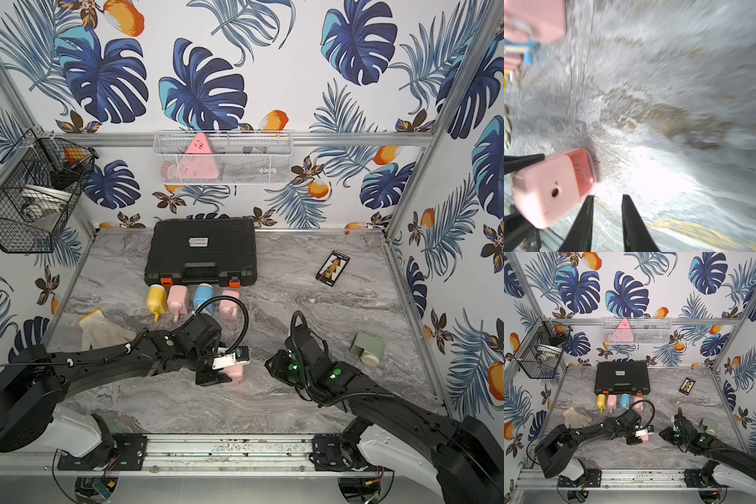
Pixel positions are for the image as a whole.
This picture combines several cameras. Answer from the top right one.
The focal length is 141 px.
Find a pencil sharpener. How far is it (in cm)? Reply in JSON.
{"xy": [546, 192], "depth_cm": 13.9}
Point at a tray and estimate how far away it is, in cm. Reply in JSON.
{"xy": [582, 169], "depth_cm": 17.8}
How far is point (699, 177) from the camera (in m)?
0.113
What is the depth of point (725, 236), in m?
0.106
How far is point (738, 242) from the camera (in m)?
0.101
